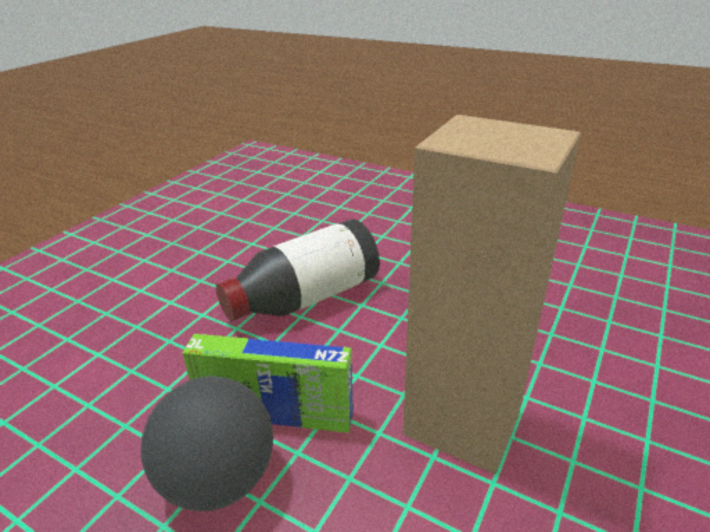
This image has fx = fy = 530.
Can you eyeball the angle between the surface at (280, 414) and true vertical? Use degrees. 0°
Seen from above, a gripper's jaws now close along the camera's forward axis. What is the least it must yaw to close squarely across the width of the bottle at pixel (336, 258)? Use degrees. 35°
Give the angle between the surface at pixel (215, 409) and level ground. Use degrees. 21°
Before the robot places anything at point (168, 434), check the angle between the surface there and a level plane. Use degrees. 37°
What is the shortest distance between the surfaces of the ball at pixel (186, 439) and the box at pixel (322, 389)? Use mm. 8 mm
